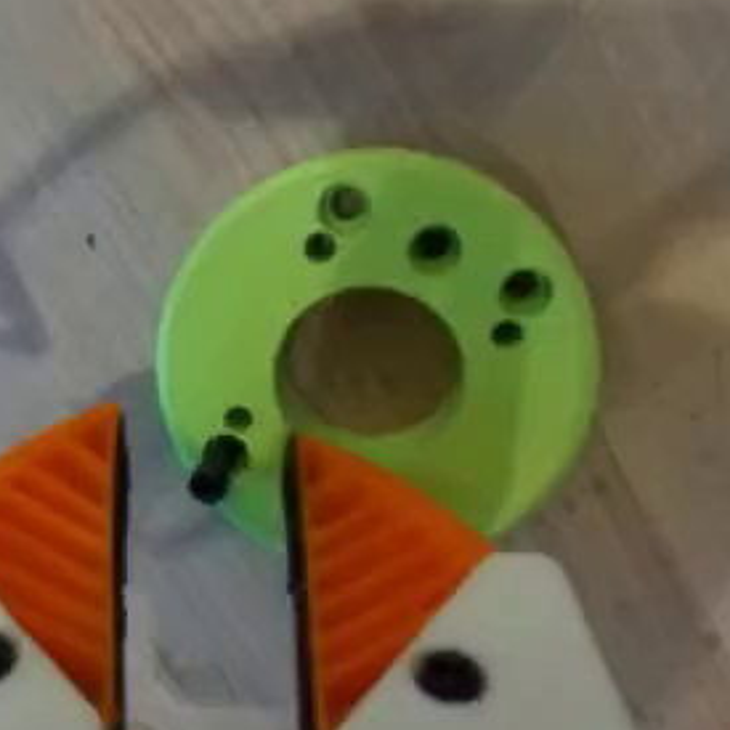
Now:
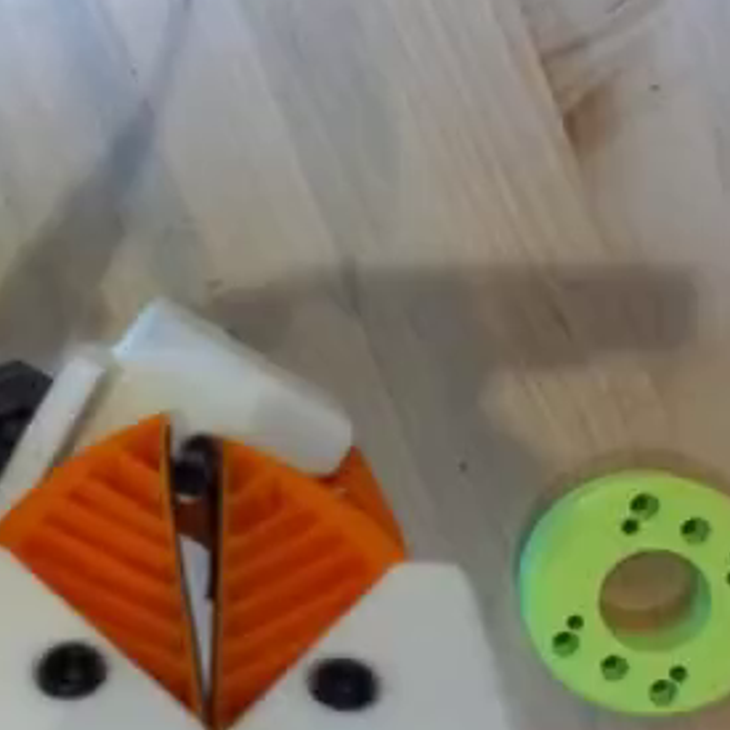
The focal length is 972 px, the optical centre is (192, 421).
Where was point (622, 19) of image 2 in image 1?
out of view
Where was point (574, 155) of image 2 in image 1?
out of view
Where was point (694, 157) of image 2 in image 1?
out of view
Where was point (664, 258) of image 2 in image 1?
out of view
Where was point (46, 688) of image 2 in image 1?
on the gripper
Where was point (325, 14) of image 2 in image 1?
out of view
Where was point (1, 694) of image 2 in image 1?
on the gripper
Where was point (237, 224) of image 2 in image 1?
out of view
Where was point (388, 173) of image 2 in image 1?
out of view
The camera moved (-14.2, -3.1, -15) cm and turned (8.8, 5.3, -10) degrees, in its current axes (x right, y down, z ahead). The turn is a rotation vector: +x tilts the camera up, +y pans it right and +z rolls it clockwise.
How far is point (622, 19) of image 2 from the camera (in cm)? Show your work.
In image 1: out of view, so can't triangulate
Depth by eye ≈ 34.1 cm
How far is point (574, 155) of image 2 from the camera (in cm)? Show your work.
In image 1: out of view, so can't triangulate
Depth by eye ≈ 34.9 cm
